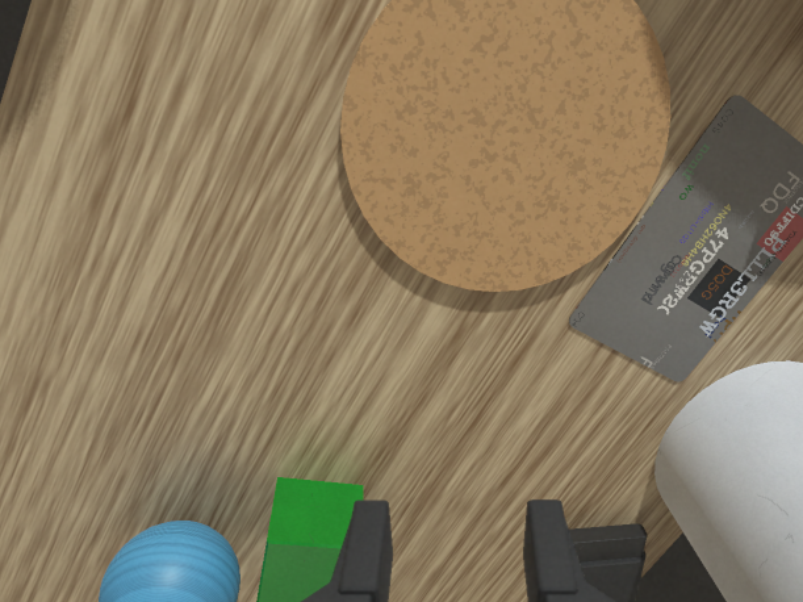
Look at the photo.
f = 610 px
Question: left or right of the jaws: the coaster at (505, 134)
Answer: It's right for the coaster at (505, 134).

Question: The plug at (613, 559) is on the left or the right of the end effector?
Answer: Confirmed: right.

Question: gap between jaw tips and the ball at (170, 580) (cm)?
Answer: The gap is 11.5 cm.

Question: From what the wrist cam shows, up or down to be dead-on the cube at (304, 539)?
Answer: Head down to aim at the cube at (304, 539).

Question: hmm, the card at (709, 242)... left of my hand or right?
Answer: right

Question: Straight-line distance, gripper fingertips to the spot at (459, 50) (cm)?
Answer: Around 11.8 cm, I'd say.

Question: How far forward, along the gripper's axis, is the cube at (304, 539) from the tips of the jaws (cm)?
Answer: That'd be 4.6 cm.

